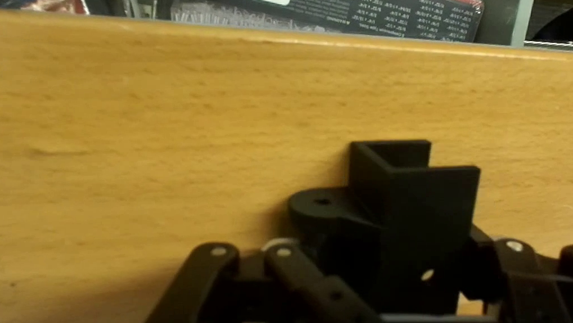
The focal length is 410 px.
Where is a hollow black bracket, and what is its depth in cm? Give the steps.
Location: (402, 194)
Edges: (289, 208), (469, 236)
Span in the image = √((469 - 289)² + (236 - 208)²) = 182 px
Real span ≈ 6.1 cm
Distance from the camera = focal length · real span / span in the image = 410 · 6.1 / 182 = 13.7 cm
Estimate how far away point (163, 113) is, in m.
0.133
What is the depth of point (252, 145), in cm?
14.4
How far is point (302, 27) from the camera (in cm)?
25.1
